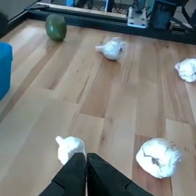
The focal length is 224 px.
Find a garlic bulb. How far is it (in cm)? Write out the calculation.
Location: (71, 146)
Edge pixels: (57, 151), (85, 147)
Size in pixels = sqrt((85 - 57)**2 + (151 - 147)**2) = 28 px
True size ~ 3.0 cm
Depth = focal length * true size / size in pixels = 224 * 3.0 / 28 = 24.0 cm
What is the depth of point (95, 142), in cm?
28.7
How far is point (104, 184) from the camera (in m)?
0.07
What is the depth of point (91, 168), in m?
0.09
